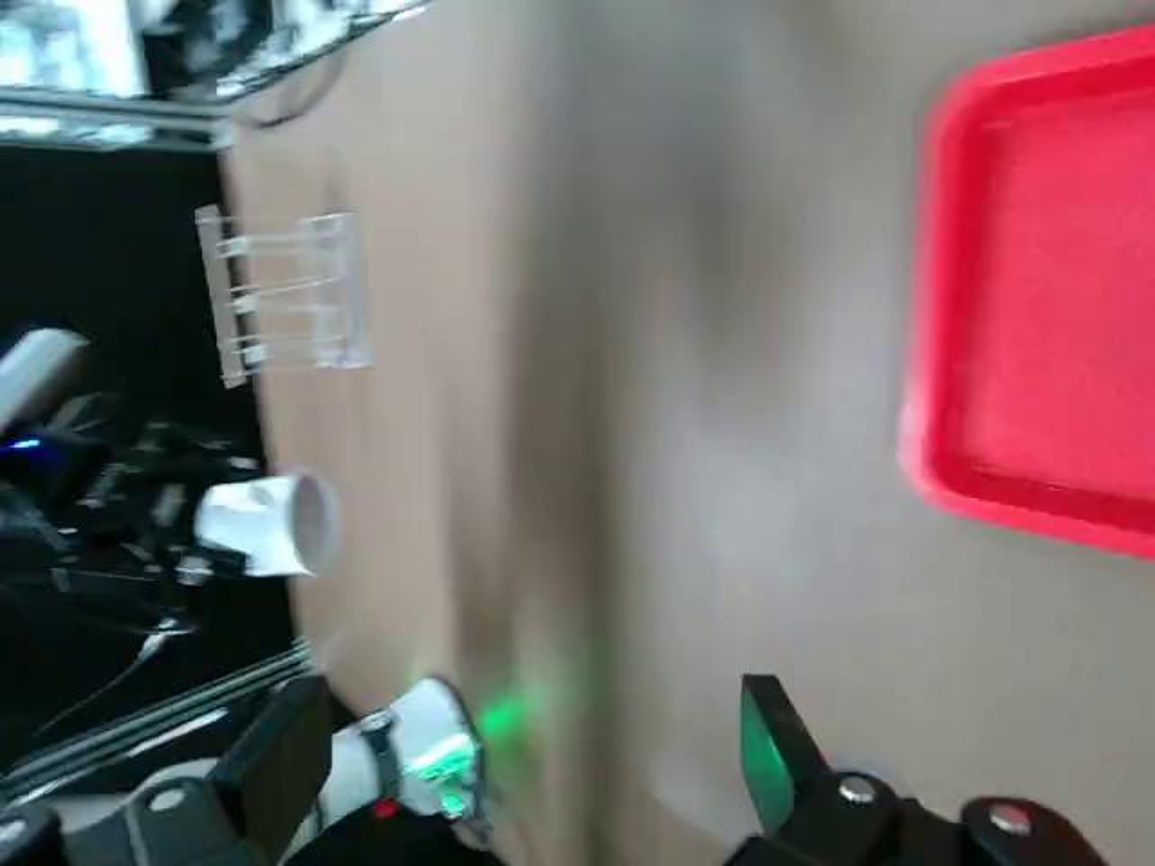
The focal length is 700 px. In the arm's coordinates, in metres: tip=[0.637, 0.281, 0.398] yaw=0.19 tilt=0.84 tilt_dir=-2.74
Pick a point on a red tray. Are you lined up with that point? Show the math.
Red tray: at (1029, 419)
Where the gripper would land, going straight down: (1057, 403)
Gap right in the image ≈ -0.012 m
Gap up in the image ≈ -0.012 m
Image right, in the arm's axes = (cos(yaw), sin(yaw)) = (cos(0.19), sin(0.19)) = (0.982, 0.189)
Image up, in the arm's axes = (-sin(yaw), cos(yaw)) = (-0.189, 0.982)
Move = gap right * image right + gap up * image up = -0.012 * (0.982, 0.189) + (-0.012) * (-0.189, 0.982) = (-0.010, -0.014) m
New position = tip + move = (0.637, 0.281) + (-0.010, -0.014) = (0.627, 0.267) m
Length of the move = sqrt((-0.010)^2 + (-0.014)^2) = 0.017 m
Lined up (within 0.02 m)? 0.017 < 0.02, so yes
